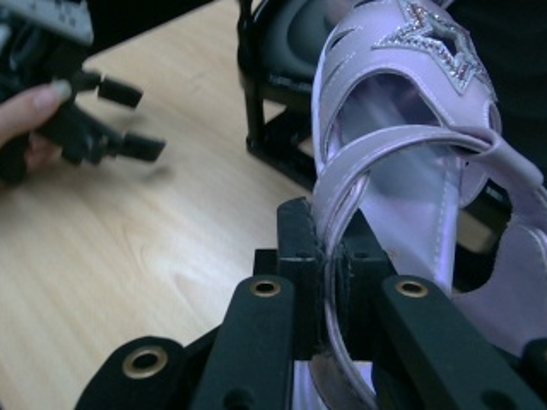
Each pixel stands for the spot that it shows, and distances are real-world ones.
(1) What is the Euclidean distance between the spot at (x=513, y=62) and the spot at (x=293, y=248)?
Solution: approx. 0.217 m
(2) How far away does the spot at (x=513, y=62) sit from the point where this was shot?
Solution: approx. 0.219 m
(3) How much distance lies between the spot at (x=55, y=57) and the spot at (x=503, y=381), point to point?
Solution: approx. 0.335 m
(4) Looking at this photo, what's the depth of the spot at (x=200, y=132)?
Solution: approx. 0.391 m
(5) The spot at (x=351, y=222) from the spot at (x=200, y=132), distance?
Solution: approx. 0.319 m
